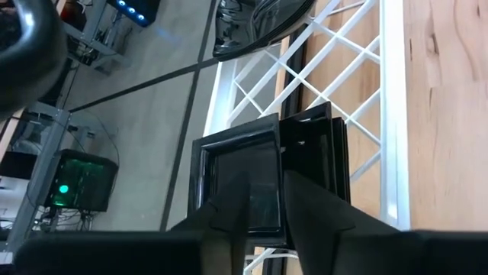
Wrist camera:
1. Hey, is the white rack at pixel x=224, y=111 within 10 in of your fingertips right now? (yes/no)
Yes
